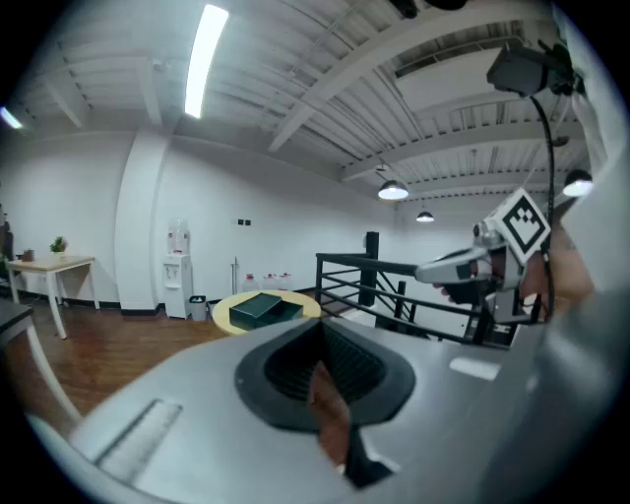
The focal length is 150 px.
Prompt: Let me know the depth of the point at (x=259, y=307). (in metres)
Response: About 0.59m.

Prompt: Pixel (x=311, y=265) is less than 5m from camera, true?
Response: Yes.

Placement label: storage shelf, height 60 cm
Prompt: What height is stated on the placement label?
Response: 60 cm

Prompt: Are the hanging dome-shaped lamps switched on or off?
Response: Switched on

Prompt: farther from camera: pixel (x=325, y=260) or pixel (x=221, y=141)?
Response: The more distant is pixel (x=221, y=141).

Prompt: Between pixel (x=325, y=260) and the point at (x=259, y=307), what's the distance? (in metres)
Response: ~0.95m

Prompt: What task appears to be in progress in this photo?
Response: Unclear; possibly operating or demonstrating with a gripper

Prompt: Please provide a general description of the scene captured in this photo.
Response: The photo shows a wide, fisheye view of an indoor space with white walls, an exposed ceiling with beams, and a wooden floor. A water dispenser stands against the wall, a table with a plant is on the left, and a round yellow table holding a dark green object is near the centre beside a black railing. Gripper hardware fills the foreground, and a square black-and-white marker is visible on the right.

